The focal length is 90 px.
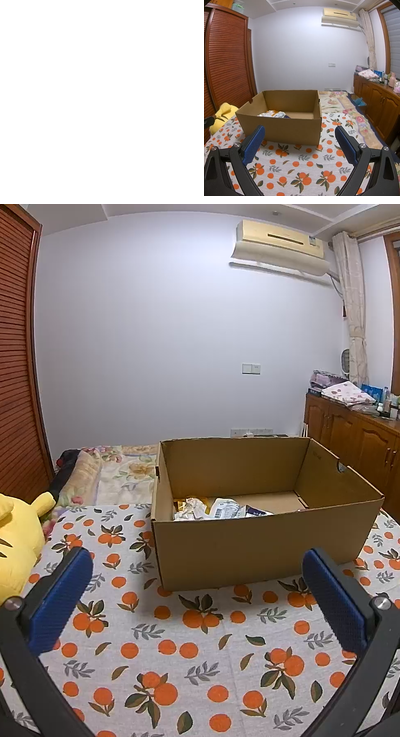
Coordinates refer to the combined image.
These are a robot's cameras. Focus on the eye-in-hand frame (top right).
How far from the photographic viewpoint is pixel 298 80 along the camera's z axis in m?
2.211

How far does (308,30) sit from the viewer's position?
1698 mm

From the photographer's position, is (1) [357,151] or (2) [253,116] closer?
(1) [357,151]

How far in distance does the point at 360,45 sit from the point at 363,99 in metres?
1.318

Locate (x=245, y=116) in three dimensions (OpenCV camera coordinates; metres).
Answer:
(-0.191, 0.062, 0.270)

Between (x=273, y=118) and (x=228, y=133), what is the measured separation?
1.025ft

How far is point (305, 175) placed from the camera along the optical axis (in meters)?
0.189

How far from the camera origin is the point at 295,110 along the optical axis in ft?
1.660

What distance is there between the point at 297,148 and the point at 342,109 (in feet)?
2.909

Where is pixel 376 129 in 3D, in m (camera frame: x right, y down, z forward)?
(1.241, 0.515, 1.113)

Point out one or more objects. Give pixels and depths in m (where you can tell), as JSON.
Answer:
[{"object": "flowery blanket", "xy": [334, 101], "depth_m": 1.230}, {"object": "long wooden worktop", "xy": [392, 93]}]

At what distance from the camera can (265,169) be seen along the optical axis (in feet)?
0.667

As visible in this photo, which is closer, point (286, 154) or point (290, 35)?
point (286, 154)

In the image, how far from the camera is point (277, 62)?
81.17 inches

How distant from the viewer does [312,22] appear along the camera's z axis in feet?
5.261

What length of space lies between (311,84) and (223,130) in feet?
6.740

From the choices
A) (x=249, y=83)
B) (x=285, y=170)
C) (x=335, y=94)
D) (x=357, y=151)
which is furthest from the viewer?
(x=335, y=94)

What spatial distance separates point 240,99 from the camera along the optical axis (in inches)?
40.59
